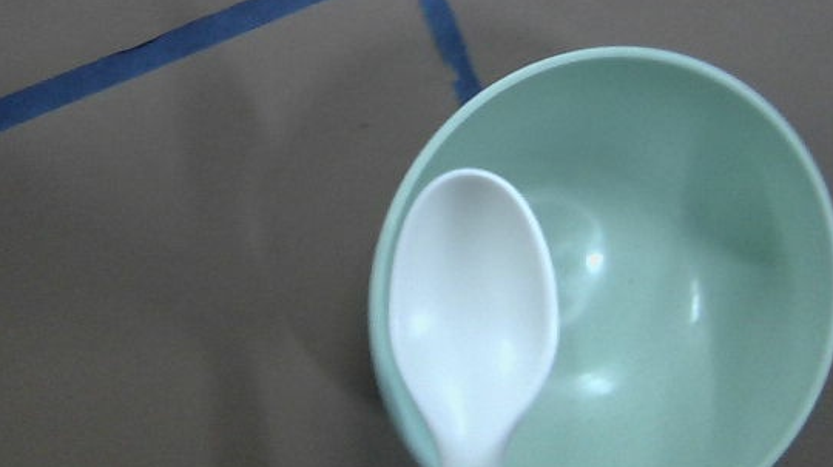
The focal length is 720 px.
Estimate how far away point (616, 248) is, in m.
0.24
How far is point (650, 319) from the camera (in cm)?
24.1
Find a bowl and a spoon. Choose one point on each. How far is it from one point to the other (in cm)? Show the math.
Bowl: pixel (681, 202), depth: about 23.8 cm
Spoon: pixel (474, 307), depth: about 16.2 cm
Difference in the image plane: about 7.6 cm
Depth difference = 23.8 - 16.2 = 7.6 cm
Straight-line distance = sqrt(difference in the image plane^2 + depth difference^2) = sqrt(7.6^2 + 7.6^2) = 10.7 cm
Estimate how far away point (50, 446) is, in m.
0.23
